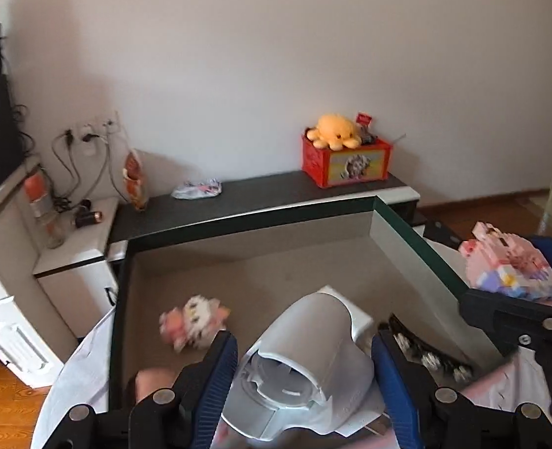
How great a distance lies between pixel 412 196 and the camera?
1.14m

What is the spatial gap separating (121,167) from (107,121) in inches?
7.87

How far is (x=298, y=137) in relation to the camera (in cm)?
127.4

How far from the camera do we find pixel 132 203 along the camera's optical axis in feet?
3.60

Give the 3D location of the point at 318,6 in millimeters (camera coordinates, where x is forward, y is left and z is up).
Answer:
(993, -148, 896)

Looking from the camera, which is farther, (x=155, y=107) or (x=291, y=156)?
(x=291, y=156)

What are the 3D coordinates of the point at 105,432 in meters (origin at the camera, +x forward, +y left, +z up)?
(0.060, 0.049, -0.055)

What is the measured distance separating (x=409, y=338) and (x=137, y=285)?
26.0 cm

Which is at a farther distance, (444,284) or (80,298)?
(80,298)

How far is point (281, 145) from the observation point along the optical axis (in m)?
1.27

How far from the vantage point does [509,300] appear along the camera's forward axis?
0.09 metres

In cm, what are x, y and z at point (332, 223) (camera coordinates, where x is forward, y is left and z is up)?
(34.4, -6.4, 0.2)

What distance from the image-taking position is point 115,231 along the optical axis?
38.99 inches

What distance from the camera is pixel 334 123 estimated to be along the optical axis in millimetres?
1093

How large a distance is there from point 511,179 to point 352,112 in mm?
1653

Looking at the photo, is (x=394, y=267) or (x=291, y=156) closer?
(x=394, y=267)

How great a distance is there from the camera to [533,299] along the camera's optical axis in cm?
9.4

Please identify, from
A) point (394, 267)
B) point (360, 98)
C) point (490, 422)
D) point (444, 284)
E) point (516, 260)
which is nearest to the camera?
point (490, 422)

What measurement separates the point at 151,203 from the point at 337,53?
975mm

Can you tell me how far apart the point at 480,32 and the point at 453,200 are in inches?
44.81

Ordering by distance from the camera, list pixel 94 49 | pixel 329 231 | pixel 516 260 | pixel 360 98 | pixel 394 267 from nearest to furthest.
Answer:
pixel 516 260
pixel 394 267
pixel 329 231
pixel 94 49
pixel 360 98

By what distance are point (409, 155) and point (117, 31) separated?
1498 millimetres

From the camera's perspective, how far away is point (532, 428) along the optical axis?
0.04 metres
